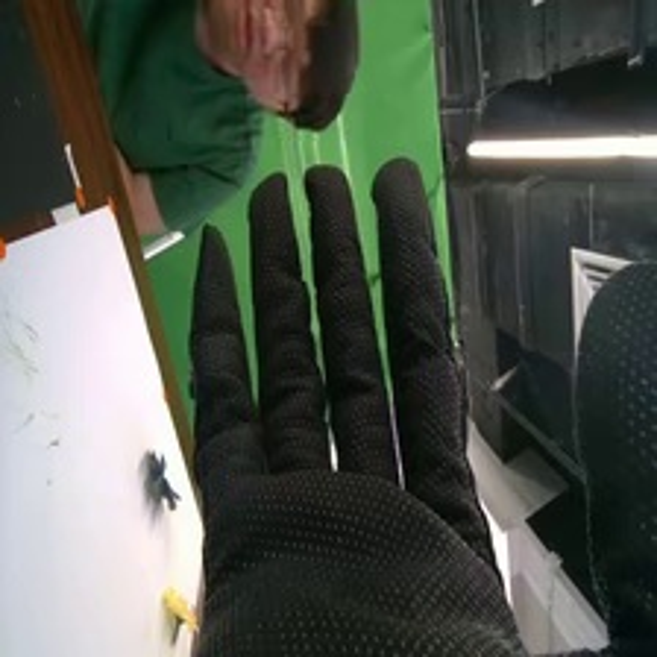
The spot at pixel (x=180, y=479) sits 42.3 centimeters from the camera.
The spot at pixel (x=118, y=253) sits 37.7 centimeters from the camera.
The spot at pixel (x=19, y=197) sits 24.0 centimeters from the camera.
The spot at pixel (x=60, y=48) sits 33.8 centimeters from the camera.
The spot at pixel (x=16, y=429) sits 20.2 centimeters from the camera.
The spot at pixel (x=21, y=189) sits 24.6 centimeters from the camera.
